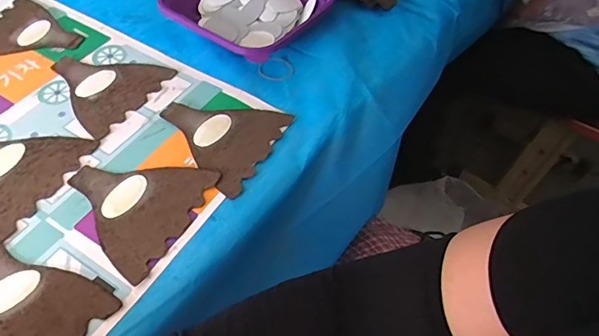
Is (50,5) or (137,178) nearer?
(137,178)

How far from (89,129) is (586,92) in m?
0.920

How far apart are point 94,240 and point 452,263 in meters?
0.298

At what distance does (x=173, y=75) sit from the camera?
515 mm

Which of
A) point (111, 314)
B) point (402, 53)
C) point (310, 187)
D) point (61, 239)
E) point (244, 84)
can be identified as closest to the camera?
point (111, 314)

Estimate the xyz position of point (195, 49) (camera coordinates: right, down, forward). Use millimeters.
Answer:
(-130, -149, 543)

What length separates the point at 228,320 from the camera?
0.987ft

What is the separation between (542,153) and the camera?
1.152 m

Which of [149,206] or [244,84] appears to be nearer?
[149,206]

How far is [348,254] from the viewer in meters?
0.570

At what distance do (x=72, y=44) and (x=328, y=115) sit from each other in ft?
1.082

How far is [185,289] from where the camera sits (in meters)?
0.369

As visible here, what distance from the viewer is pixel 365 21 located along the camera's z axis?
0.589 m

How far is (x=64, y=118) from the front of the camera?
1.520 ft

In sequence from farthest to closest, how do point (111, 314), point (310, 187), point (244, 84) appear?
point (244, 84)
point (310, 187)
point (111, 314)

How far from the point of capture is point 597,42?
832 millimetres

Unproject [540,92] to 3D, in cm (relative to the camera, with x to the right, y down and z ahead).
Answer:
(51.6, -16.2, 92.8)

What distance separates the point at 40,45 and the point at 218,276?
37.6 centimetres

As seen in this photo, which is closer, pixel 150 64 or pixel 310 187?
pixel 310 187

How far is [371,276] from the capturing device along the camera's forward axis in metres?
0.291

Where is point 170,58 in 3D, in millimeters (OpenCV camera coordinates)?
(-158, -136, 535)

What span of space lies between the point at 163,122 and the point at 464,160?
1258 millimetres

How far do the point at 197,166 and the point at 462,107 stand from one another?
97.3 centimetres
